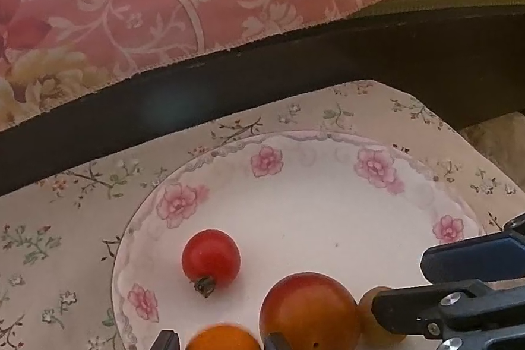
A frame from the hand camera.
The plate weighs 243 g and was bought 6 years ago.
Query: how far the small red tomato at (211, 258) from the large red-orange tomato at (309, 318)
Result: The 3D distance between the small red tomato at (211, 258) and the large red-orange tomato at (309, 318) comes to 2.5 in.
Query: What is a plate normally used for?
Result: It is used for holding and serving food.
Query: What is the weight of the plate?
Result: 243 g
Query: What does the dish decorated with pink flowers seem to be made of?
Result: It seems to be made of glazed ceramic or a similar smooth material.
Query: In the actual world, the item at (107, 18) is how far from the plate at (268, 160)?
Result: The distance from the item at (107, 18) to the plate at (268, 160) is 5.7 in.
Query: Ignore everything else; how wide is the small red tomato at (211, 258)?
Result: For the small red tomato at (211, 258), the width is 1.2 in.
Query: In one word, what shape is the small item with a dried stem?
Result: Round
